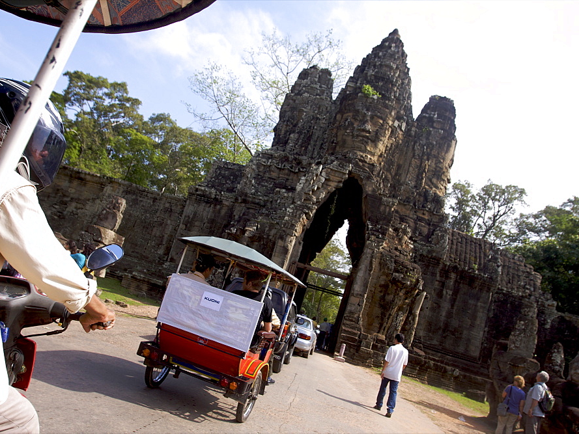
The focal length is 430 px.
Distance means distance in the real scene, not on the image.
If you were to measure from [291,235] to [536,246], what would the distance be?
19.6 m

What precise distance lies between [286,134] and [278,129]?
28.9 inches

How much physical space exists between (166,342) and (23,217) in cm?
443

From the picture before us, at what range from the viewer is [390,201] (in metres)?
18.5

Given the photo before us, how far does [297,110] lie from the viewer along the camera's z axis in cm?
2434

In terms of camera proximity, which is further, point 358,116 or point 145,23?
point 358,116

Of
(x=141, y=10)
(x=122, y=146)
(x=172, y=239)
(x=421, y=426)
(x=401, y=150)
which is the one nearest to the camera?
(x=141, y=10)

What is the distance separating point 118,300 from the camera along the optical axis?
13.4 metres

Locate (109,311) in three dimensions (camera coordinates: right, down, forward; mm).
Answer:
(-876, 459, 2109)

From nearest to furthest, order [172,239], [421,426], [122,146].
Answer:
[421,426]
[172,239]
[122,146]

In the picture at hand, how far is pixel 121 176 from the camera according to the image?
1329 inches

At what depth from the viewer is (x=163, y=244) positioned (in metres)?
20.3

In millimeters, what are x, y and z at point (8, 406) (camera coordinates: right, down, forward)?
(-1037, 701, 1610)

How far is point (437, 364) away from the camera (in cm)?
1820

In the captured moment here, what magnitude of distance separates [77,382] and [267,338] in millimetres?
2316

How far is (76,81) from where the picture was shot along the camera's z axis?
37.0 metres

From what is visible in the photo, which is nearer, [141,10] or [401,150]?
[141,10]

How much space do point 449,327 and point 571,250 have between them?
10795 mm

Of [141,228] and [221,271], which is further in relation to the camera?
[141,228]

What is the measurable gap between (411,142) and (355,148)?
5.52 m

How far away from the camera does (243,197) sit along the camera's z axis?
1961 centimetres

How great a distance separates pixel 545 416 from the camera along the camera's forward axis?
9.61 meters

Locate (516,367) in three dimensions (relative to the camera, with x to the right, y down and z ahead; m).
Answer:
(7.05, 4.68, 13.33)
